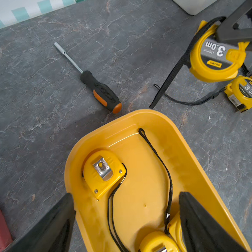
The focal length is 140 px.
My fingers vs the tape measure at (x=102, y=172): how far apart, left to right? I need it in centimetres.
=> Left: 3.4 cm
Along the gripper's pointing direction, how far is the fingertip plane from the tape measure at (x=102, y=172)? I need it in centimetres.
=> 9.2 cm
